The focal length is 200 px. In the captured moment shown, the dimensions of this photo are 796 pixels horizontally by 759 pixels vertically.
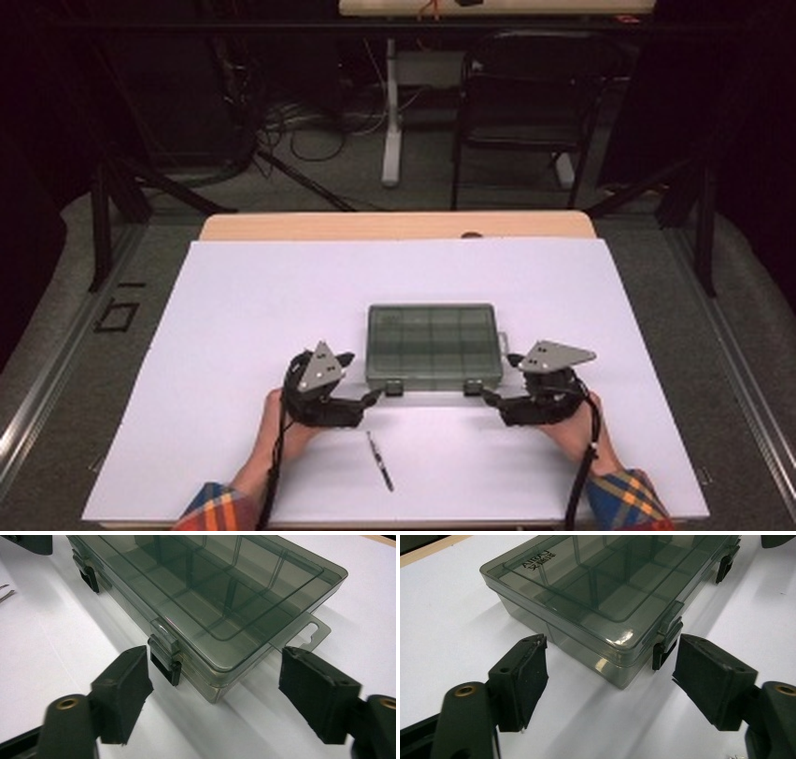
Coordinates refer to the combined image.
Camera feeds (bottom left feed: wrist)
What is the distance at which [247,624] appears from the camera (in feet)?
0.53

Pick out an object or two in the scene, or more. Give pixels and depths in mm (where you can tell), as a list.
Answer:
- box (219, 587)
- latch (166, 661): 117 mm

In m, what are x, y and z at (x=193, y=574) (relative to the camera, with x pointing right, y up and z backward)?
(-0.003, 0.064, -0.180)

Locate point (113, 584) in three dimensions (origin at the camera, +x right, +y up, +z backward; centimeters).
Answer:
(-6.1, 4.6, -14.7)

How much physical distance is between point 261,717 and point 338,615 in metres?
0.13

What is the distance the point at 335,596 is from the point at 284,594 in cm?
5.4

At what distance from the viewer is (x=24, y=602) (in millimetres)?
176

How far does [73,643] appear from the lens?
0.507 ft

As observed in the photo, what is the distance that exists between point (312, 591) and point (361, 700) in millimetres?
92

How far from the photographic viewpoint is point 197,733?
0.12 m

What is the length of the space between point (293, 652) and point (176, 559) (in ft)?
0.47

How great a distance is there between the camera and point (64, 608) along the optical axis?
0.17 m

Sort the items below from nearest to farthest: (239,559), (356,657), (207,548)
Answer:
(356,657) → (239,559) → (207,548)

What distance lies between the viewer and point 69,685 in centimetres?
13.5

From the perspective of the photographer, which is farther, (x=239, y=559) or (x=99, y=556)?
(x=239, y=559)

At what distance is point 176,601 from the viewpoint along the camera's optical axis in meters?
0.18

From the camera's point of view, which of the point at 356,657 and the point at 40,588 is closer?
the point at 356,657

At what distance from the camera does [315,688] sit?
73mm
